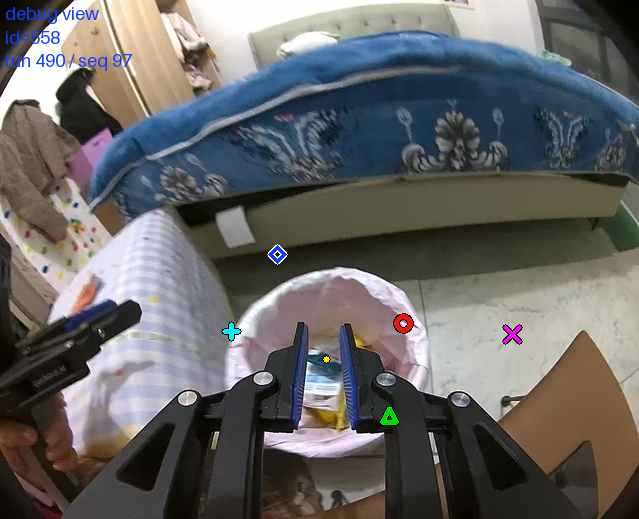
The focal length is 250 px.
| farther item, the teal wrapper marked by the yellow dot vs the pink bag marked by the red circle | the teal wrapper |
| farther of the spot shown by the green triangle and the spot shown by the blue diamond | the spot shown by the blue diamond |
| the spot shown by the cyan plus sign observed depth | 19 in |
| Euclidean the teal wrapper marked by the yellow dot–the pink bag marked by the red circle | 6 in |
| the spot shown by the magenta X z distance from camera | 18 in |
